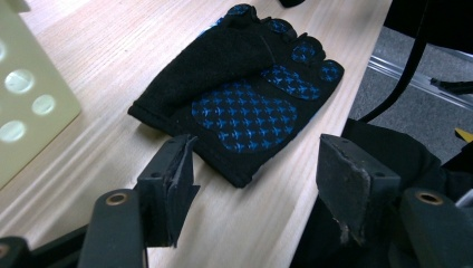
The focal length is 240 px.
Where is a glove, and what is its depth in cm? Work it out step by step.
Position in the image: (245, 107)
Endpoints: (188, 46), (292, 137)
Size in the image = √((292 - 188)² + (137 - 46)²) = 138 px
True size ≈ 7.7 cm
Distance = focal length · true size / size in the image = 240 · 7.7 / 138 = 13.4 cm
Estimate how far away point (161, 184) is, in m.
0.07
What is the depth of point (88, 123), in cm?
12.5
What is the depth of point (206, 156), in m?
0.11
